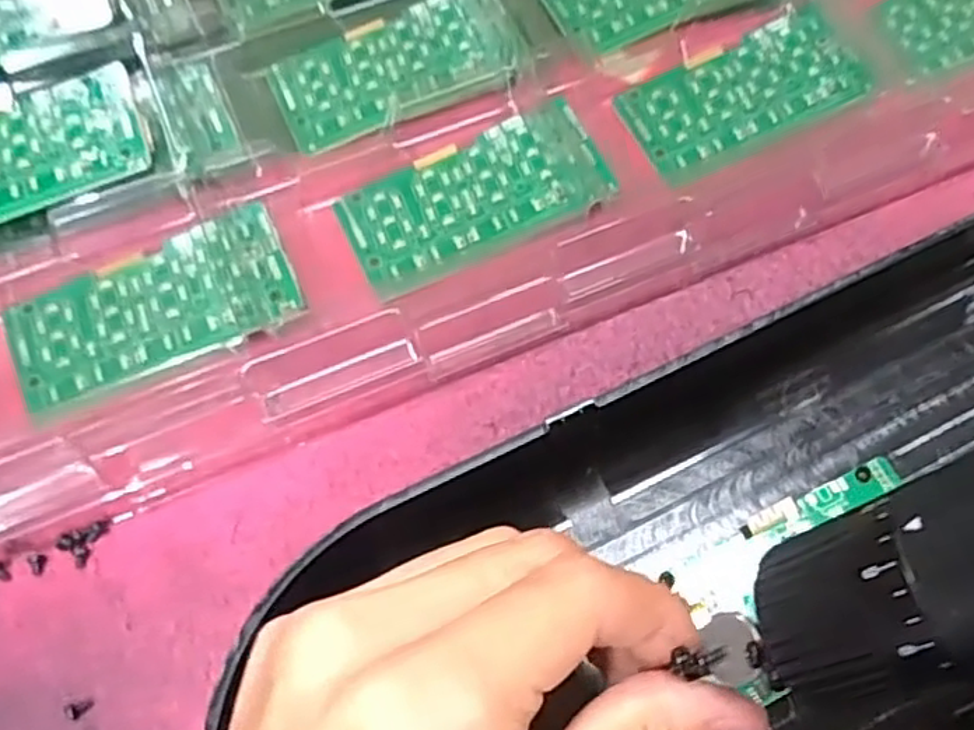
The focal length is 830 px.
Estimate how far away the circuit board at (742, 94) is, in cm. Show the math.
Edges: (642, 148), (847, 49)
Real size ≈ 8.6 cm
Apparent size = √((847 − 642)² + (148 − 49)²) = 228 px
Distance = focal length × real size / apparent size = 830 × 8.6 / 228 = 31.3 cm
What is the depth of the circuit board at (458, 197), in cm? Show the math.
Edges: (356, 255), (594, 143)
Real size ≈ 9.4 cm
Apparent size = √((594 − 356)² + (255 − 143)²) = 263 px
Distance = focal length × real size / apparent size = 830 × 9.4 / 263 = 29.7 cm
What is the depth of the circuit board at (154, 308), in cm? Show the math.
Edges: (16, 370), (286, 255)
Real size ≈ 9.8 cm
Apparent size = √((286 − 16)² + (370 − 255)²) = 293 px
Distance = focal length × real size / apparent size = 830 × 9.8 / 293 = 27.8 cm
